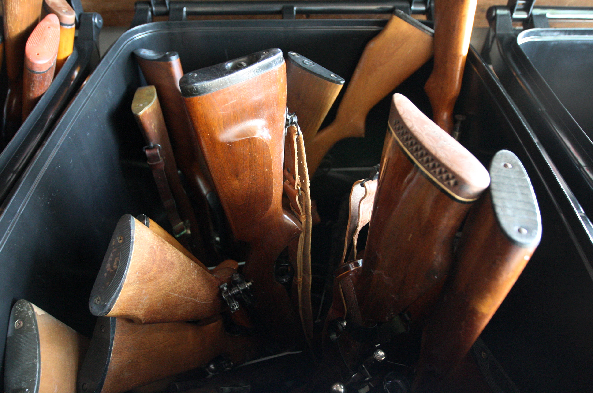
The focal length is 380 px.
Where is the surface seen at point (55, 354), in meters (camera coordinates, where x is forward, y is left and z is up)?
(0.47, 0.30, -0.20)

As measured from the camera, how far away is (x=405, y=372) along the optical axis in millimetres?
647

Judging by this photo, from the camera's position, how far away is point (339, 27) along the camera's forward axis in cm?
86

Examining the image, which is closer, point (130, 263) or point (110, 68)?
point (130, 263)

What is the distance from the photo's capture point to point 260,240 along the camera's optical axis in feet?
2.19

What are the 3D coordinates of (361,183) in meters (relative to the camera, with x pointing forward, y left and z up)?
(0.68, -0.11, 0.02)

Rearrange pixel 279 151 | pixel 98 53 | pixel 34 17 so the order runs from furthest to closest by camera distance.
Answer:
pixel 98 53 → pixel 34 17 → pixel 279 151

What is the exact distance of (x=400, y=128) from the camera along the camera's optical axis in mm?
409

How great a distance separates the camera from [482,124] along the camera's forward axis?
719 mm

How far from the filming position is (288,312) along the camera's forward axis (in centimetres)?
76

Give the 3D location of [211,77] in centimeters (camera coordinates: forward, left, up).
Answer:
(46, 10, 15)

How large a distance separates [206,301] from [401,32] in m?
0.67

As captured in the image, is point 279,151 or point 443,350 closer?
point 443,350

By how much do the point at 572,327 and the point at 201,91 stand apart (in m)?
0.49

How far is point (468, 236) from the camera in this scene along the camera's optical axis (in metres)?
0.40

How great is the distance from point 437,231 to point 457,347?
0.14 metres

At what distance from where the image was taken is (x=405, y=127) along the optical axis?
0.40 meters

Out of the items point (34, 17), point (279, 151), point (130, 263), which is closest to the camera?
point (130, 263)

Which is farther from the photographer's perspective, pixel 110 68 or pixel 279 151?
pixel 110 68

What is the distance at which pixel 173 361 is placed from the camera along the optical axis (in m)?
0.59

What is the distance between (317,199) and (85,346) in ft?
2.12

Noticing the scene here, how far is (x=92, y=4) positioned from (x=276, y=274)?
0.95 m

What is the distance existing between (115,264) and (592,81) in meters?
1.04
